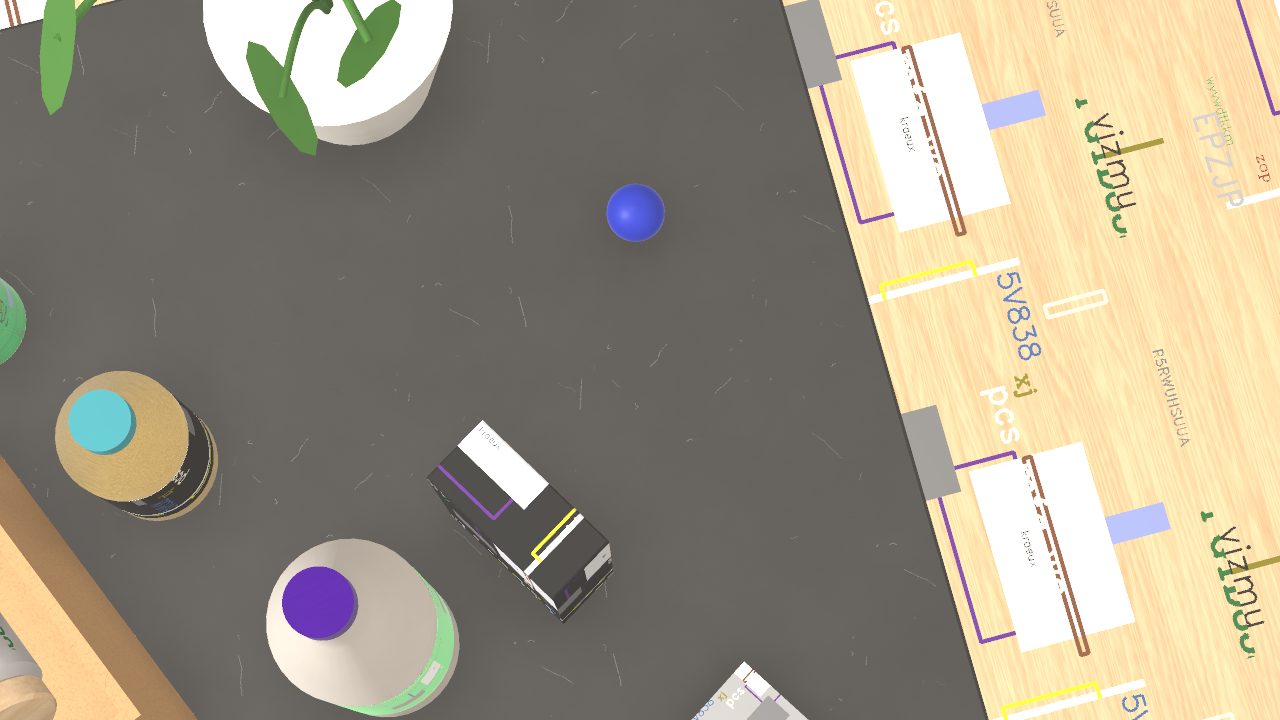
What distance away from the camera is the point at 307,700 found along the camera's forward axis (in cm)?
139.0

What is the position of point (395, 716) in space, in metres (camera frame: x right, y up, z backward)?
(-0.129, -0.187, -1.385)

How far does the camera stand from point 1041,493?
2312mm

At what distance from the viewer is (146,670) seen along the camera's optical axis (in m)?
1.342

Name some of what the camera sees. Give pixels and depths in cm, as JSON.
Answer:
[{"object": "box", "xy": [523, 521], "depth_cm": 123.4}]

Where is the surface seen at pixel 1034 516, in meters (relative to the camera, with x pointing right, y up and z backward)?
(0.346, -0.137, -2.309)

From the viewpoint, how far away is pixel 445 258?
142.9 centimetres

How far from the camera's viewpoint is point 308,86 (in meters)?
1.328

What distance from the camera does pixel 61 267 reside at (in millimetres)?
1429

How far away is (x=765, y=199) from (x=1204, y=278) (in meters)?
1.008

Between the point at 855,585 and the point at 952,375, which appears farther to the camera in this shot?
the point at 952,375

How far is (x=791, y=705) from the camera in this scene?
4.519 ft

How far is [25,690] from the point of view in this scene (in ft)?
4.180

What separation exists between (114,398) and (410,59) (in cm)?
22.8

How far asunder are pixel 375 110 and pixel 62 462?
0.234 m

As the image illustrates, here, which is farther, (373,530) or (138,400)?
(373,530)

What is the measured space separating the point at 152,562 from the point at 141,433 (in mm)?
143

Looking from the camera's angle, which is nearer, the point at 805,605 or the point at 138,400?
the point at 138,400
